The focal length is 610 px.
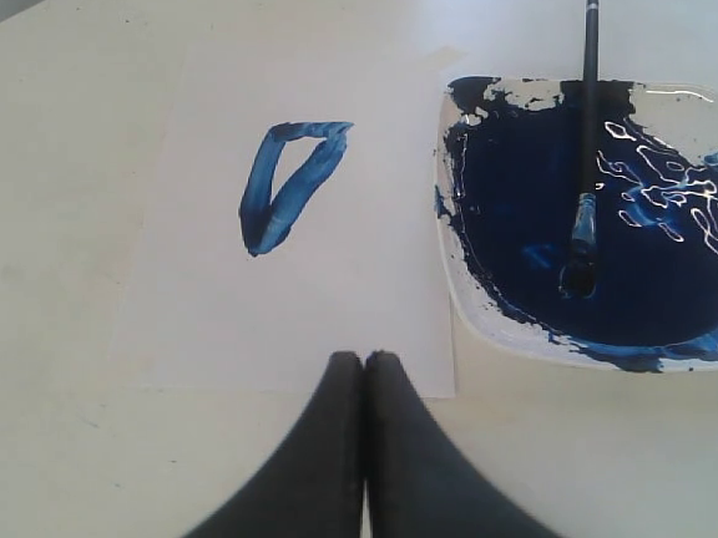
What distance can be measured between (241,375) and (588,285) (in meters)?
0.23

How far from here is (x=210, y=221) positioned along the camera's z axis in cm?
42.7

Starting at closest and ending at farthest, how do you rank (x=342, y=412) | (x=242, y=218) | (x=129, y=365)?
(x=342, y=412), (x=129, y=365), (x=242, y=218)

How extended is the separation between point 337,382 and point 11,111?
479 millimetres

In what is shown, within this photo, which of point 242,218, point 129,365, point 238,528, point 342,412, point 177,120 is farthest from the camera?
point 177,120

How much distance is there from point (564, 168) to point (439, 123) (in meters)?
0.10

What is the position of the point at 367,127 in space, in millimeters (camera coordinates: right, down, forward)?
(6, -110, 473)

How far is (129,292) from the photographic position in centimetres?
39.8

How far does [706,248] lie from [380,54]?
0.952 ft

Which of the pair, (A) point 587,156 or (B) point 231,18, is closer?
(A) point 587,156

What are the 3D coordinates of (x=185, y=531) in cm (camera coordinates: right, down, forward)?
(-9.1, 13.6, 33.0)

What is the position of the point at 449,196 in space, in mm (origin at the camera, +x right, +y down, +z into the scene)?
(63, -51, 423)

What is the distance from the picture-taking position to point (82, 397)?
0.36 metres

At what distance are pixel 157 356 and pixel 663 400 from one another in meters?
0.30

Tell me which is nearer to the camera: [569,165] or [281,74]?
[569,165]

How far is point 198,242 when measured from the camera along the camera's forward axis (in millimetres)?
418

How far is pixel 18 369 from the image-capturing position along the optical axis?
14.62 inches

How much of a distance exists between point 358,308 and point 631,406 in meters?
0.17

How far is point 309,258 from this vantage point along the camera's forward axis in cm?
41.3

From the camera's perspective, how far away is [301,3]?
21.64 inches

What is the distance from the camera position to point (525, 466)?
349 mm

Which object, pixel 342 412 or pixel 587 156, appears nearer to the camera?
pixel 342 412

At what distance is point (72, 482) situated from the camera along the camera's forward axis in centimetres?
34.0
